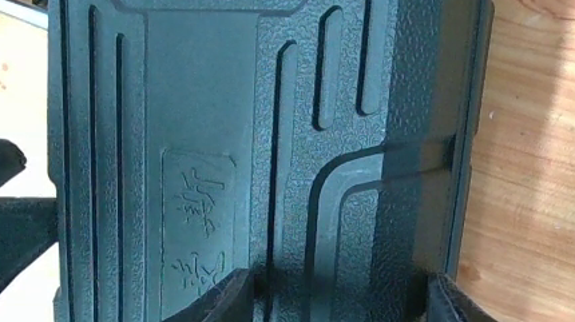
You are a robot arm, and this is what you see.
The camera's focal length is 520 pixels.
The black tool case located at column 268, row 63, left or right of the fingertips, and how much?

left by 0.7 inches

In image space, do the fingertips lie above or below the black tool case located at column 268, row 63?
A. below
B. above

A

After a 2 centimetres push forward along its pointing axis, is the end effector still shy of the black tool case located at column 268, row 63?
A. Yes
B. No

A

